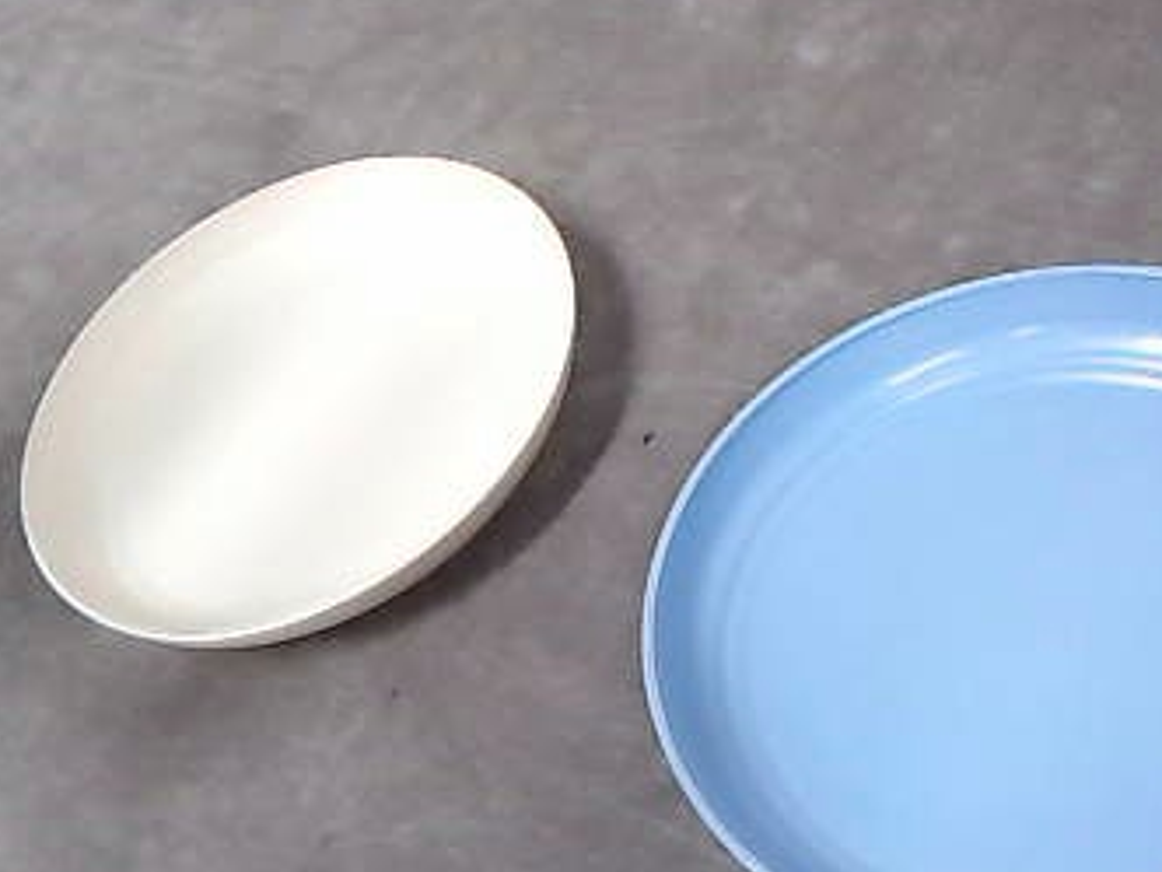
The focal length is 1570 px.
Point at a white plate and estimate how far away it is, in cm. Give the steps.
Position in the image: (295, 411)
Edge pixels: (92, 614), (515, 191)
Apparent size = √((515 − 92)² + (614 − 191)²) = 598 px
Real size ≈ 19.4 cm
Distance from the camera = focal length × real size / apparent size = 1570 × 19.4 / 598 = 50.9 cm
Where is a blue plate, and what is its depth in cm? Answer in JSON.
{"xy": [1086, 586], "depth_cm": 39.9}
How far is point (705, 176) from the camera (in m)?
0.534
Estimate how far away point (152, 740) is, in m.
0.488
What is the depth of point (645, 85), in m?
0.571
